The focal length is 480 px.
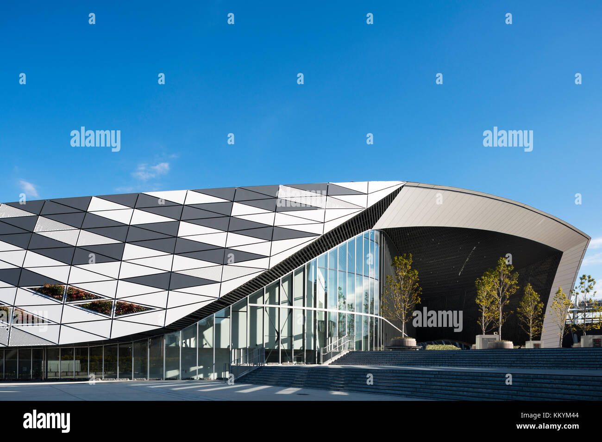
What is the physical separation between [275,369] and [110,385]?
22.8ft

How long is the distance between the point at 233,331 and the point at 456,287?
30.6 meters

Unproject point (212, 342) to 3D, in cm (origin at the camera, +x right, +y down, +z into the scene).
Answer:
(-469, 646, 2575)

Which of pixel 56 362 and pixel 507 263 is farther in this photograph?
pixel 507 263

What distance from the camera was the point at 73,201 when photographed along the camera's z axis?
29.4 metres

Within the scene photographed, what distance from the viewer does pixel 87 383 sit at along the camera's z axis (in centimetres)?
2211

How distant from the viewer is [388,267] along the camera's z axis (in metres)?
36.6

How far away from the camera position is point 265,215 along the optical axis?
28000mm

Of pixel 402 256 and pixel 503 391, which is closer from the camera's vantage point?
pixel 503 391

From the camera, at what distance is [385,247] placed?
36.0m

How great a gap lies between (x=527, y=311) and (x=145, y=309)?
30282 mm

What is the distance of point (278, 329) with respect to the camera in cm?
2736

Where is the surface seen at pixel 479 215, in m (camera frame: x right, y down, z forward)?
(12.68, -0.38, 34.44)

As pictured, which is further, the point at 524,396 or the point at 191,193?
the point at 191,193

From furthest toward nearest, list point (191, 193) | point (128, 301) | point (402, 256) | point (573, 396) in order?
point (402, 256) > point (191, 193) > point (128, 301) > point (573, 396)

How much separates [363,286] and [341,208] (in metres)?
6.93

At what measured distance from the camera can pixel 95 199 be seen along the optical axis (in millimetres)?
29484

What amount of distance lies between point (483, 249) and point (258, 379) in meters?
25.9

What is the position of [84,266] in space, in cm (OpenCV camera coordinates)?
(-1177, 246, 2636)

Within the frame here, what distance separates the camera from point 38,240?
2770 centimetres

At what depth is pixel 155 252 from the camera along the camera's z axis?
26.7m

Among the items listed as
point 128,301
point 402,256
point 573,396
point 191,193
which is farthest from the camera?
point 402,256

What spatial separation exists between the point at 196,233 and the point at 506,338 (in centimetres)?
3712
